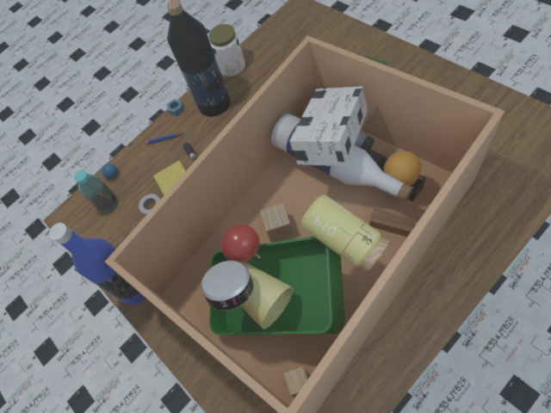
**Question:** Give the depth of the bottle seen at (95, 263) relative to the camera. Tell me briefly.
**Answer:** I'd estimate 785 mm.

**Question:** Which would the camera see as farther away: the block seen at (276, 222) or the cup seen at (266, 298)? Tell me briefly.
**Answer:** That would be the block.

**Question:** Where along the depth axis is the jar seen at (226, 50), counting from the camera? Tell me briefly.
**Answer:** It's about 1139 mm away.

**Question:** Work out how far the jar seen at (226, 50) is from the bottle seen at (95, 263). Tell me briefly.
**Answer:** The distance is about 640 mm.

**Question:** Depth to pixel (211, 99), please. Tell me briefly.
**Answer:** Roughly 1113 mm from the viewpoint.

